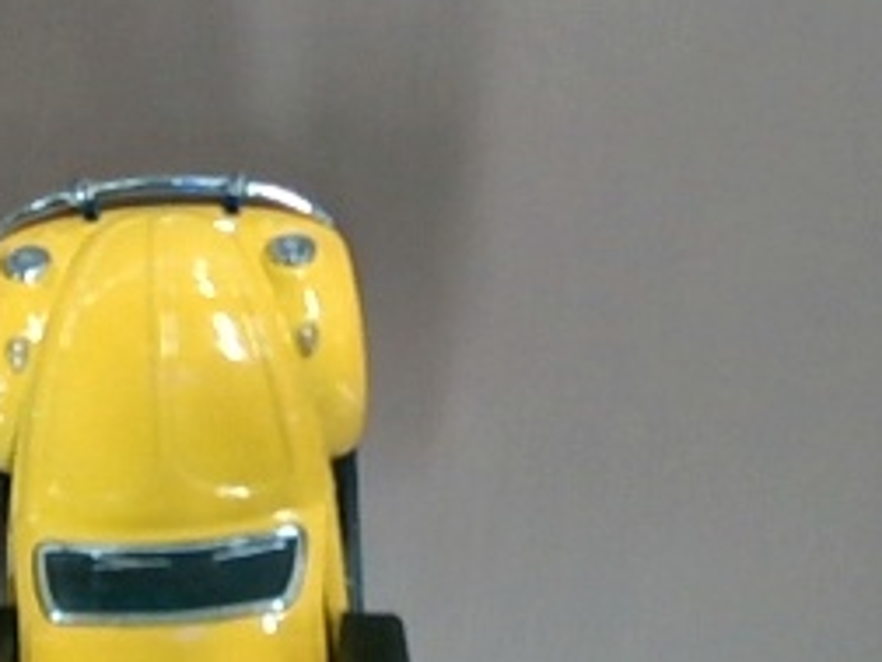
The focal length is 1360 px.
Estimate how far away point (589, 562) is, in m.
0.18
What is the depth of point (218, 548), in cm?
14.2
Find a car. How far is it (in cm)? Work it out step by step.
Position in the image: (166, 323)
Endpoints: (15, 604), (348, 604)
Apparent size = 348 - 15 = 333 px
True size ≈ 3.6 cm
Depth = focal length * true size / apparent size = 1360 * 3.6 / 333 = 14.7 cm
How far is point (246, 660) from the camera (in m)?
0.14
